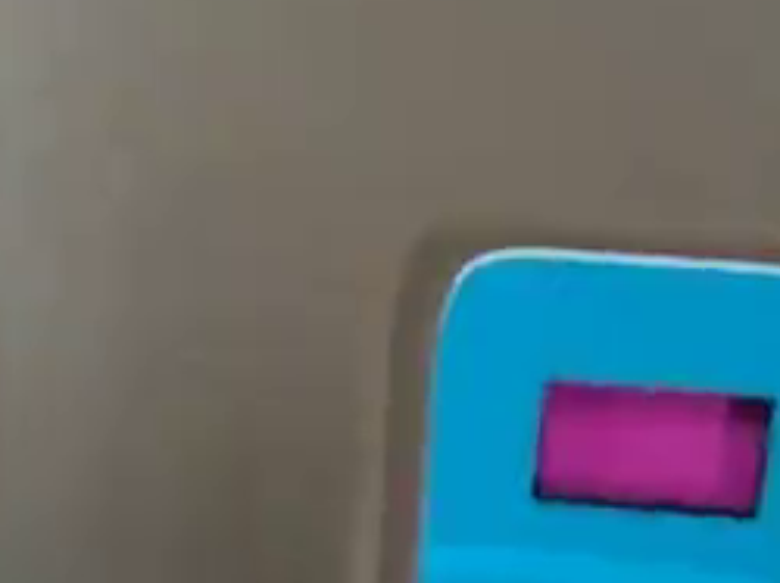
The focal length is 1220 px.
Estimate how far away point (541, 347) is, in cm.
12.6
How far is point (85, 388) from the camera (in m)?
0.140
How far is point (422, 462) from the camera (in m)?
0.138
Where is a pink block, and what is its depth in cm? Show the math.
Pixel: (625, 447)
Edge pixels: (542, 439), (766, 457)
Apparent size = sqrt((766 - 542)**2 + (457 - 439)**2) = 225 px
Real size ~ 2.4 cm
Distance = focal length * real size / apparent size = 1220 * 2.4 / 225 = 13.0 cm
